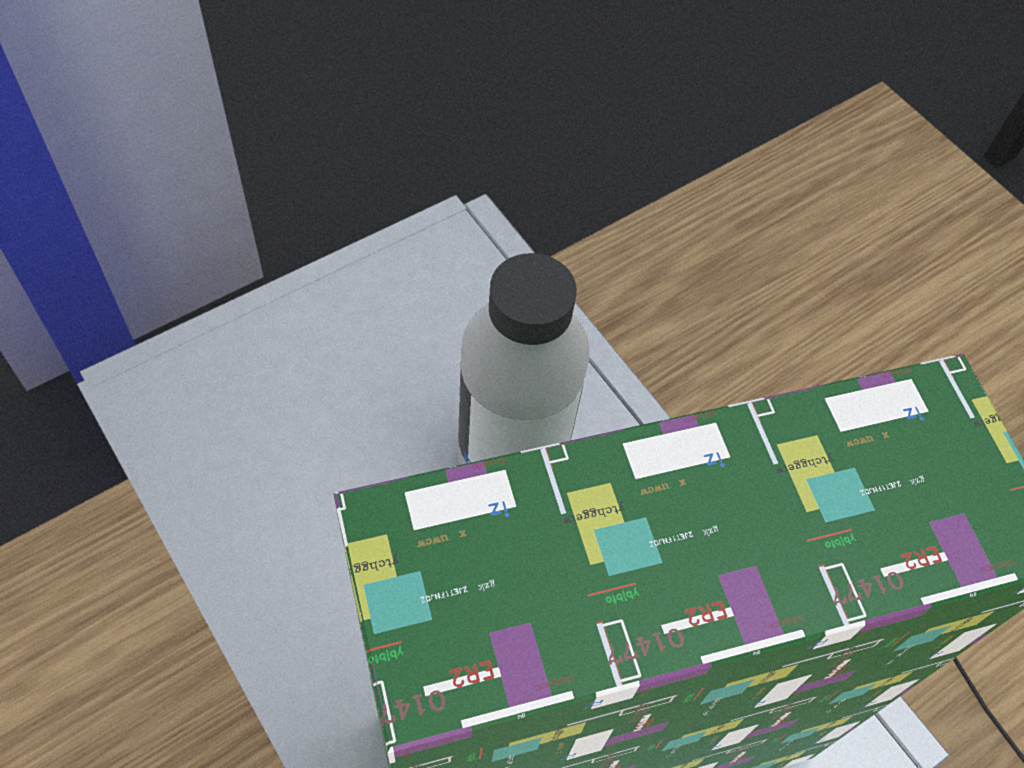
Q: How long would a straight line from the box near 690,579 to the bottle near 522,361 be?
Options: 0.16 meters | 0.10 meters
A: 0.16 meters
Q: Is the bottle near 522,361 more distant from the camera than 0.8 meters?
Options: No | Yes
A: No
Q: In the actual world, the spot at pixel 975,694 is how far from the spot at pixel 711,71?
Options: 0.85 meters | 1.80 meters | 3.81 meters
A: 1.80 meters
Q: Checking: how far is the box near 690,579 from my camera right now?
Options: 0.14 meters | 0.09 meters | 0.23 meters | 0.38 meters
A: 0.23 meters
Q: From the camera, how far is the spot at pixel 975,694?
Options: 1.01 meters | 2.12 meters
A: 1.01 meters
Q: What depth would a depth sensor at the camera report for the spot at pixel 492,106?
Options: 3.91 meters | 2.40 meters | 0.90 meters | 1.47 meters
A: 2.40 meters
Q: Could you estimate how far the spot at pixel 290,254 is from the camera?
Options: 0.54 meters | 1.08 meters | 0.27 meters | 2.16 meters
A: 2.16 meters
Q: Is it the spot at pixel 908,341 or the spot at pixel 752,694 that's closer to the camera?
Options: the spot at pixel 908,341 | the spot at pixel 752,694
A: the spot at pixel 752,694
